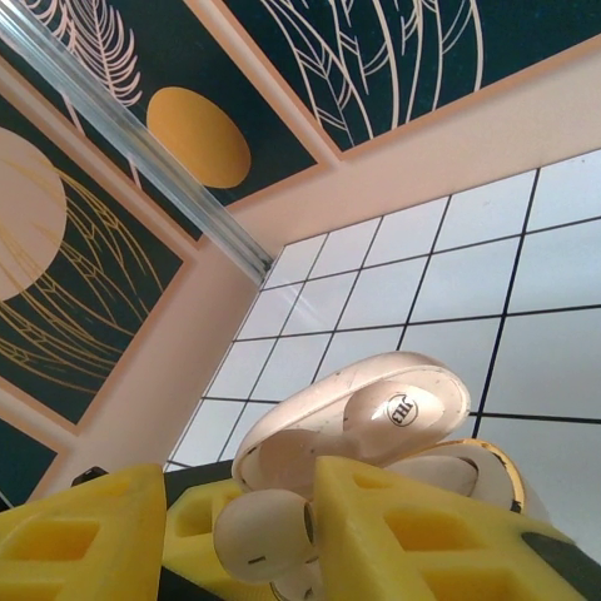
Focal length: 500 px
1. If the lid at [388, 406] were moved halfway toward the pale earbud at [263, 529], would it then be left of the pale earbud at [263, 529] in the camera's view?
No
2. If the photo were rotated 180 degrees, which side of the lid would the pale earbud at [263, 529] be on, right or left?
Right
